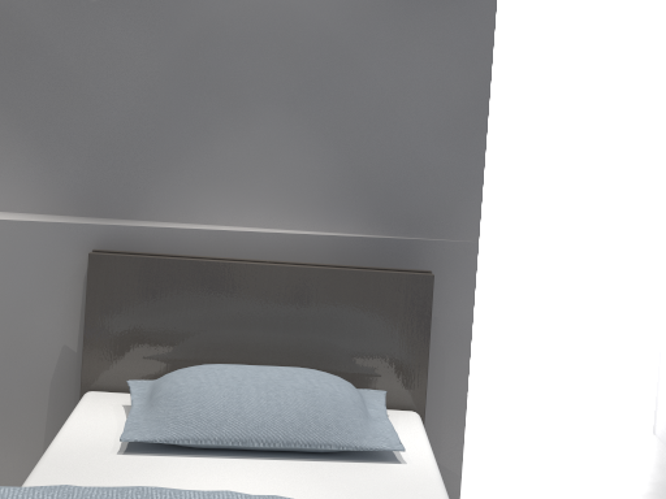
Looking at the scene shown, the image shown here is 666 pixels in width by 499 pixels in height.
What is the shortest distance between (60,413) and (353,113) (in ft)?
4.24

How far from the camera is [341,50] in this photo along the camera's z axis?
3565 millimetres

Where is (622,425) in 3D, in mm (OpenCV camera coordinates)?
(1223, 740, 4990)

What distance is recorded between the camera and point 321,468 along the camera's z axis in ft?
9.51

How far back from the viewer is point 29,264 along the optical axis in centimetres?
348

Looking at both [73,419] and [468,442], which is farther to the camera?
[468,442]

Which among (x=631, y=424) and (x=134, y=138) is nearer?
(x=134, y=138)

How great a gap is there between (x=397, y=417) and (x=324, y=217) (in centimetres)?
68

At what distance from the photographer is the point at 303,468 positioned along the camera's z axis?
2888 mm

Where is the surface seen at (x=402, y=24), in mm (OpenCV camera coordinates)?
(217, -703, 3558)

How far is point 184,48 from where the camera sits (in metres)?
3.55

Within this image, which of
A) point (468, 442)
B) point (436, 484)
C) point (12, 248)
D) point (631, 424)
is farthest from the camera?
point (631, 424)

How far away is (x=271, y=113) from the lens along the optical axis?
3587mm

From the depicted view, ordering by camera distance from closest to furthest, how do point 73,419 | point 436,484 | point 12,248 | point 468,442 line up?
point 436,484, point 73,419, point 12,248, point 468,442

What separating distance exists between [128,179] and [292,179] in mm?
516

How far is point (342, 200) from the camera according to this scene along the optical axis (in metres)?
3.64

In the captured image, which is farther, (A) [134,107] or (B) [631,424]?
(B) [631,424]

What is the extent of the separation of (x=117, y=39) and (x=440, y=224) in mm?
1166

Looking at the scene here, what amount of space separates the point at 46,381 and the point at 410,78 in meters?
1.46

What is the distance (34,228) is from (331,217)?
2.99 ft

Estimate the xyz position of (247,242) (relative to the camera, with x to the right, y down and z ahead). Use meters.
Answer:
(-0.26, -0.02, 3.56)

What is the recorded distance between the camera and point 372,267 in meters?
3.52

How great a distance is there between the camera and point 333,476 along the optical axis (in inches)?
112
